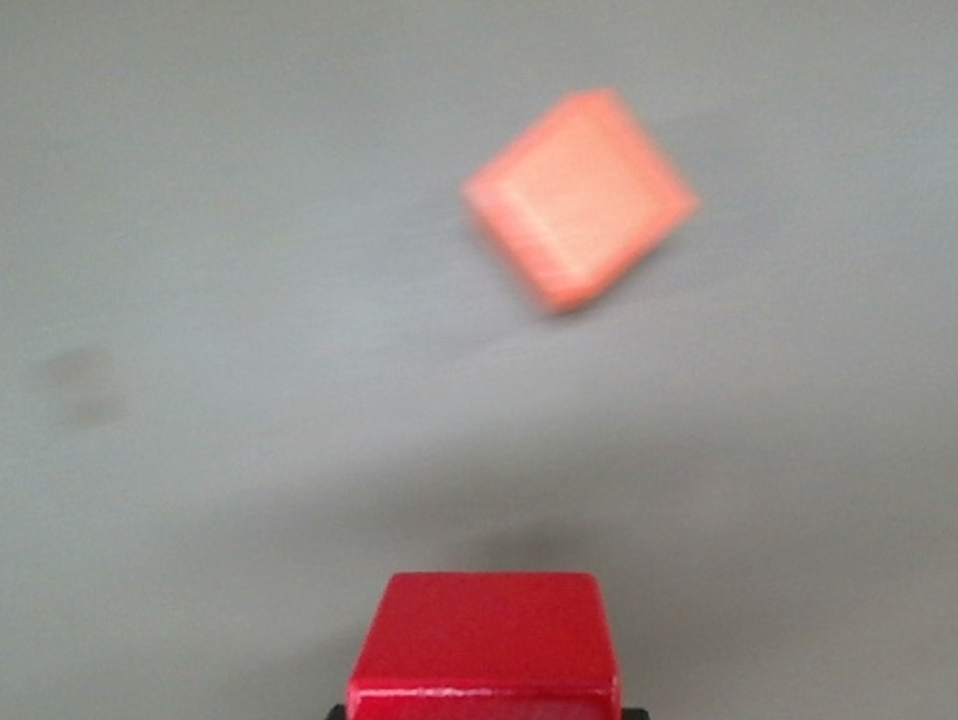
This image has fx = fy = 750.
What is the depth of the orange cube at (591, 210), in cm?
23.5
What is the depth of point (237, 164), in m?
0.267
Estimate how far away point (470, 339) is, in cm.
28.3
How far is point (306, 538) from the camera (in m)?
0.286
